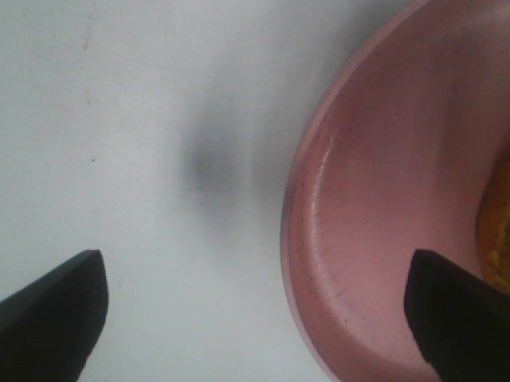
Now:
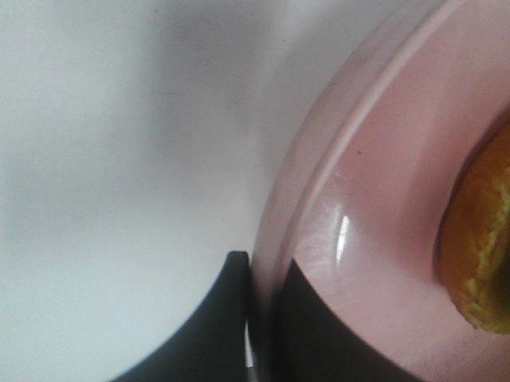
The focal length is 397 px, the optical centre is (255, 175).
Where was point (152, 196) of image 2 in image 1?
[237, 260]
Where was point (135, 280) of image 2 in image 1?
[229, 332]
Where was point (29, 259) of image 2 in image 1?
[144, 307]
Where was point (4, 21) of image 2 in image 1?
[114, 131]
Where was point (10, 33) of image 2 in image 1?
[119, 139]
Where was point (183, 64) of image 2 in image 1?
[255, 145]
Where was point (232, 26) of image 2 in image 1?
[299, 104]
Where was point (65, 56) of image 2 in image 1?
[159, 150]
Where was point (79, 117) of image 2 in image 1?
[172, 196]
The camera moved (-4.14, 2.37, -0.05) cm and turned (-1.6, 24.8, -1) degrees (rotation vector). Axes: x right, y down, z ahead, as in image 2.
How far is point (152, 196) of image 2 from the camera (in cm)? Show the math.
Same point in image 1: (237, 260)
Lens distortion: small
With the camera's turn undone = (237, 260) rotated by (1.6, -24.8, 1) degrees = (48, 256)
Shift in x = 48 - 152 = -104 px
Pixels from centre = 48 - 255 = -207 px
Depth = (focal length * move right - pixels from centre * move ahead) / shift = (397 * (-4.14) - (-207) * (-0.05)) / (-104) = (-1643.58 - 10.35) / (-104) = -1653.93 / (-104) = 15.9 cm
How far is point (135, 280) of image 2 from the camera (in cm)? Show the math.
Same point in image 1: (229, 332)
Lens distortion: small
With the camera's turn undone = (229, 332) rotated by (1.6, -24.8, 1) degrees = (37, 337)
Shift in x = 37 - 135 = -98 px
Pixels from centre = 37 - 255 = -218 px
Depth = (focal length * move right - pixels from centre * move ahead) / shift = (397 * (-4.14) - (-218) * (-0.05)) / (-98) = (-1643.58 - 10.9) / (-98) = -1654.48 / (-98) = 16.9 cm
